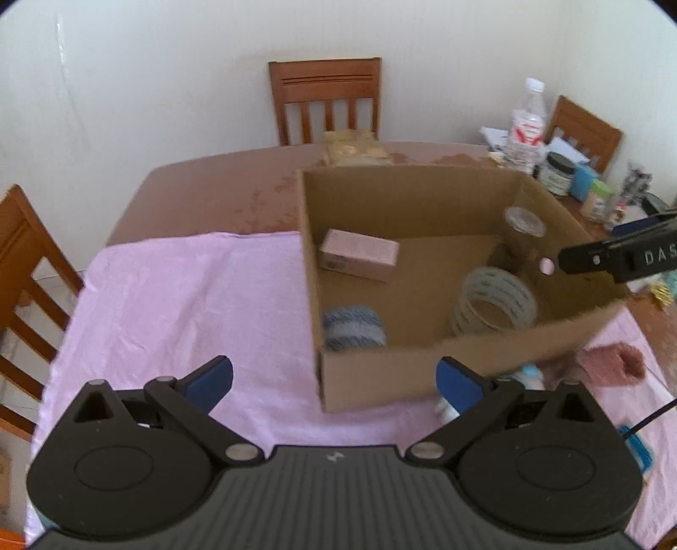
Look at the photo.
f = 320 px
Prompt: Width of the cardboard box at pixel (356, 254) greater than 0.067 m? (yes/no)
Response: No

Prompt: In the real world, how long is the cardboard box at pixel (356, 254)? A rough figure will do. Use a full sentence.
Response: The estimate for the length of the cardboard box at pixel (356, 254) is 0.08 m.

